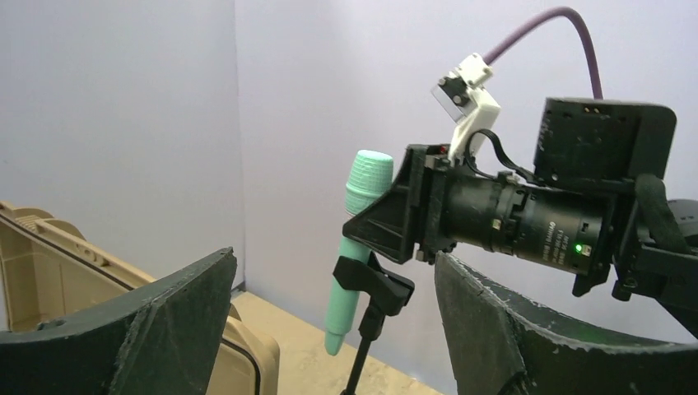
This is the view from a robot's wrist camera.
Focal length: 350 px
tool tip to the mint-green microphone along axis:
15.7 centimeters
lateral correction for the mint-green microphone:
Right
